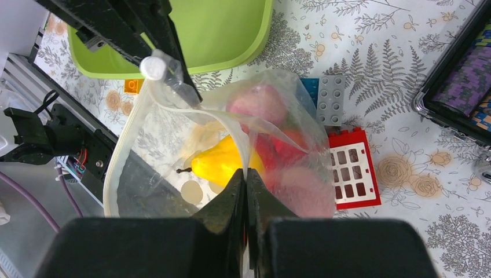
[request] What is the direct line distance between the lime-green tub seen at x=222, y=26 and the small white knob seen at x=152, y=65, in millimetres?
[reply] It's about 271 mm.
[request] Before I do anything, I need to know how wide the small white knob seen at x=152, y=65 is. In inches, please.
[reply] Close to 0.7 in.
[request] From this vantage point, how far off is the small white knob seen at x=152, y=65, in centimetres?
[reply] About 16.9 cm.
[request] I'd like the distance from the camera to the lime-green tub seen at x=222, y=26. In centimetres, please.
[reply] 40.2 cm.
